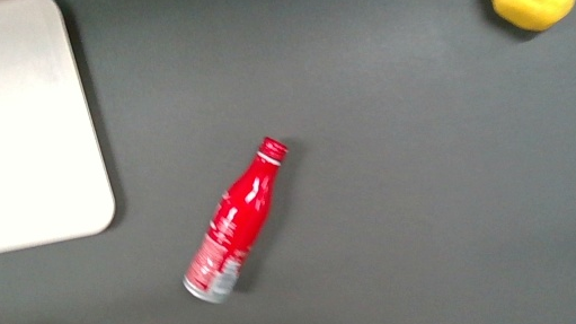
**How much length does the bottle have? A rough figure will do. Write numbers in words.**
Nineteen centimetres.

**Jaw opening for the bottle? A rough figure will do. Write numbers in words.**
Five centimetres.

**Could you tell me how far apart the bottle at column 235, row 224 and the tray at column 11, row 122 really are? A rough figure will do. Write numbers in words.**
Twenty-eight centimetres.

